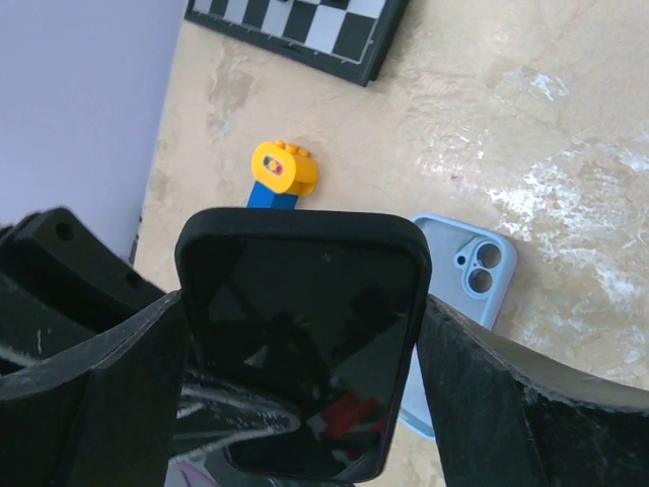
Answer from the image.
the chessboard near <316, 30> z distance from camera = 0.390 meters.
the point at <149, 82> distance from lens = 0.633 meters.
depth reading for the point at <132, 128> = 0.641 meters.
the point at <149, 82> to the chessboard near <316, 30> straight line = 0.351 meters.
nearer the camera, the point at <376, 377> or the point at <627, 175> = The point at <376, 377>.
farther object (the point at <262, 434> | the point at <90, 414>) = The point at <262, 434>.
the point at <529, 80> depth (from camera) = 0.293 meters.
